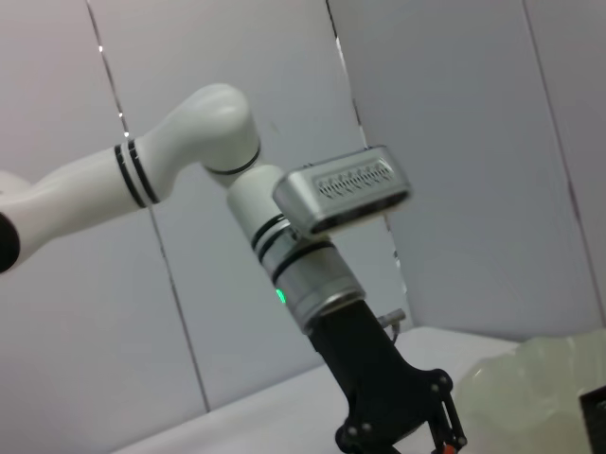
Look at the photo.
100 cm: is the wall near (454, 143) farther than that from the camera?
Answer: no
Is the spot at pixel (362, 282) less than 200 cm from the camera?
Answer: yes
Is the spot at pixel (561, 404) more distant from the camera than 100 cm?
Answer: no
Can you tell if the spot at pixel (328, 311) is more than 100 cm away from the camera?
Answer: no
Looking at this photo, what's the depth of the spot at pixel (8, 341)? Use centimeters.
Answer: about 82.0 cm
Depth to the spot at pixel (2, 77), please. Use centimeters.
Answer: about 83.3 cm
